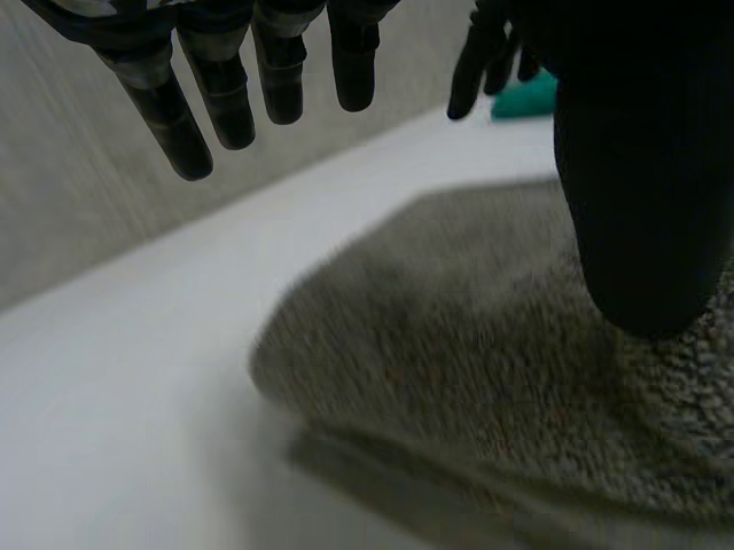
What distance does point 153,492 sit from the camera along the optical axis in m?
0.203

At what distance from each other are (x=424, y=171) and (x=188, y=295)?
0.289 metres

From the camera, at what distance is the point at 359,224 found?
16.70 inches

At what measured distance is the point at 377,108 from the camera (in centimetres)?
80.9

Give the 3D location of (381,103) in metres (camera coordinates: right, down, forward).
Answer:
(0.024, -0.317, 0.811)

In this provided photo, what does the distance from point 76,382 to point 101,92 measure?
1.359 feet

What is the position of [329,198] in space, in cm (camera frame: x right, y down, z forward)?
(-4.5, -9.5, 53.4)

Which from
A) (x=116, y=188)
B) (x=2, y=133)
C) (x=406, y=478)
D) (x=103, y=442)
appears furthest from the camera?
(x=116, y=188)

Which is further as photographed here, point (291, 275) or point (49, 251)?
point (49, 251)

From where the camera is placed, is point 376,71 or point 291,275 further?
point 376,71

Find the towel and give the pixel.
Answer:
(459, 345)

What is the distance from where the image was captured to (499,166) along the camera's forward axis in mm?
451

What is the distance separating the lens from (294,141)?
0.730m

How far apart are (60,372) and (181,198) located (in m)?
0.360

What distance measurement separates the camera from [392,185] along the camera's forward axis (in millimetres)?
503

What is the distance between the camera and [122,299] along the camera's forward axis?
448 millimetres

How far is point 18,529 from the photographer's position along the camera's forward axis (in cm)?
20.9

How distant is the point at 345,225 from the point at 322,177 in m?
0.246
